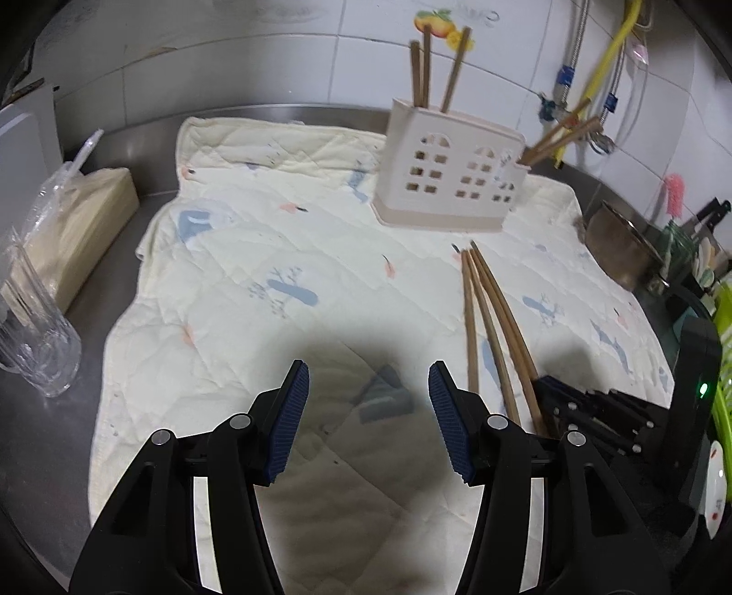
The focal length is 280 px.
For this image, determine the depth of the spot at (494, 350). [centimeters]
About 21.7 centimeters from the camera.

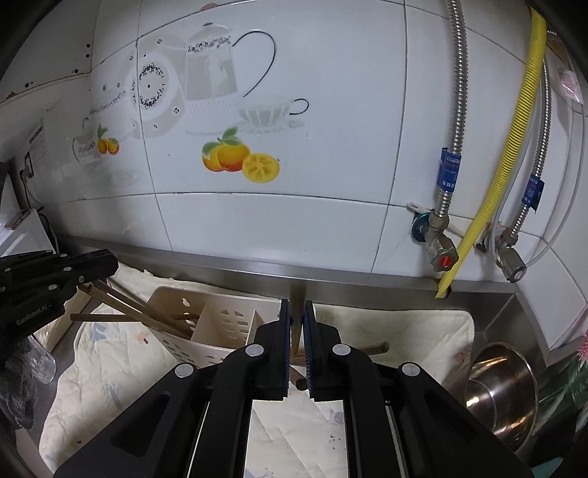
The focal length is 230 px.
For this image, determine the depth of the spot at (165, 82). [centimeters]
About 19.0 centimeters from the camera.

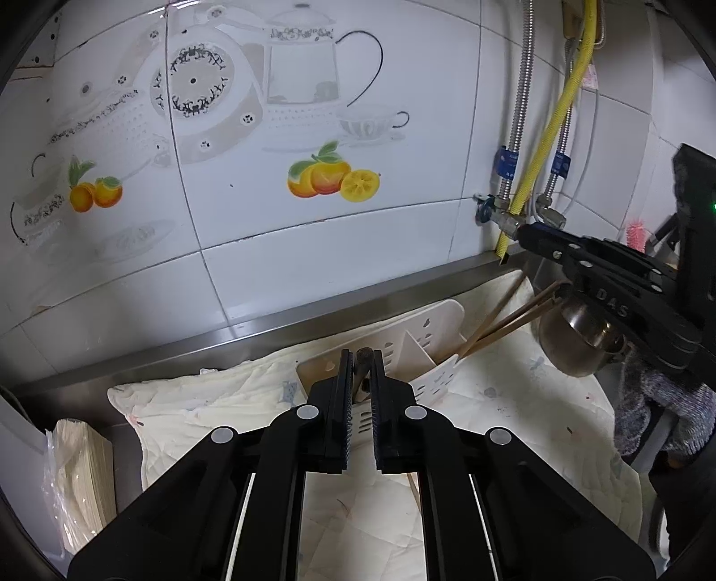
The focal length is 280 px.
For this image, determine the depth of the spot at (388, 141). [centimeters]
About 25.9 centimeters from the camera.

